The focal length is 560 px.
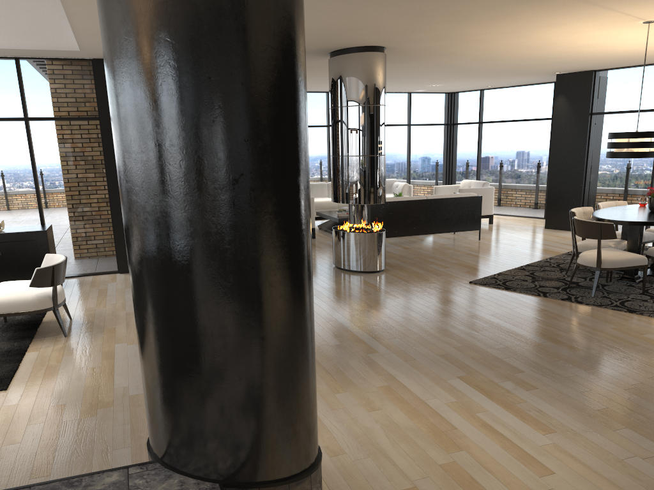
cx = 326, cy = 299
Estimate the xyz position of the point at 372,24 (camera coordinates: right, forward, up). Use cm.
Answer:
(44, 544, 265)

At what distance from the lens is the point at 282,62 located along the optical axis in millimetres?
2043

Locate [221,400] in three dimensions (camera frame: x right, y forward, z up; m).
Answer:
(-0.44, 2.33, -0.42)

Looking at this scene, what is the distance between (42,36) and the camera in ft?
20.6

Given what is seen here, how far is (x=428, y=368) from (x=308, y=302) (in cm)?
209

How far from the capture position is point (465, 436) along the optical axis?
321cm

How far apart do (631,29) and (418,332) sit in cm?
413

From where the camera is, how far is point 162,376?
2.44m

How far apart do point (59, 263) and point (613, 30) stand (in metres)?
6.11

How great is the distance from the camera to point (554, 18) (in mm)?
5387

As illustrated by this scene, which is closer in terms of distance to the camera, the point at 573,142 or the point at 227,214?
the point at 227,214

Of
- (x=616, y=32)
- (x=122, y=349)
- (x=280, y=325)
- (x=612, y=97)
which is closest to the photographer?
(x=280, y=325)

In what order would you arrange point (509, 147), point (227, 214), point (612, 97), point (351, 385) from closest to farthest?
point (227, 214)
point (351, 385)
point (612, 97)
point (509, 147)

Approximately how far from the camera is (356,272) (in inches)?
291

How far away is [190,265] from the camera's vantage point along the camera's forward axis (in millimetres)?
2206

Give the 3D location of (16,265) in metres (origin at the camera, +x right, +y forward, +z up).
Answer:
(-3.69, 6.70, 0.40)

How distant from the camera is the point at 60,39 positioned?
635cm

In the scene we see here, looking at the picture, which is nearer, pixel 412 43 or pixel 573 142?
pixel 412 43

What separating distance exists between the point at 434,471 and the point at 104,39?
2.46 m

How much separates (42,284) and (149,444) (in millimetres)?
2791

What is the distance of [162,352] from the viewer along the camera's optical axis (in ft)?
7.86

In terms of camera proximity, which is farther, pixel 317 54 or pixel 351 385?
pixel 317 54

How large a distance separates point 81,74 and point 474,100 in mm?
8689
